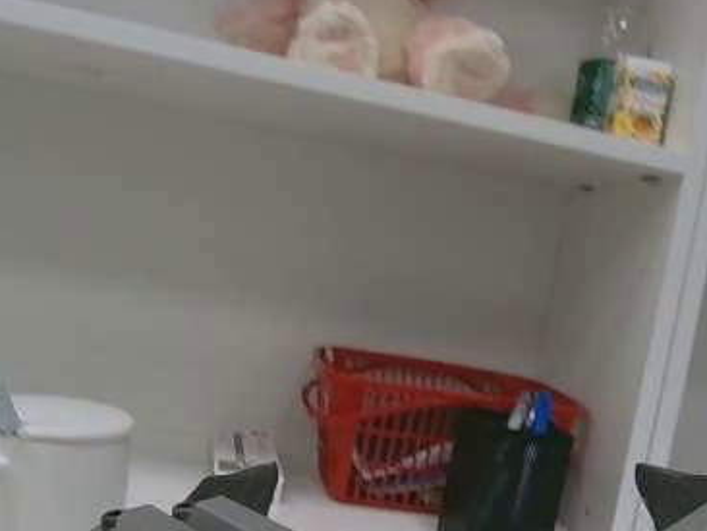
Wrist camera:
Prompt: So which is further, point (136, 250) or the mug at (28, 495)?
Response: point (136, 250)

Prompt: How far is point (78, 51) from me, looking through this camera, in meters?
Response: 0.583 meters

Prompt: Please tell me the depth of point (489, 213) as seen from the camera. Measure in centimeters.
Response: 82.1 centimeters

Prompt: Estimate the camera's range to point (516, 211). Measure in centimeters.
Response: 82.5 centimeters

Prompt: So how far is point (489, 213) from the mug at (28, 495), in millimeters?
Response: 552 millimeters

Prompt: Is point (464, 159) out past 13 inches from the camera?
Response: yes

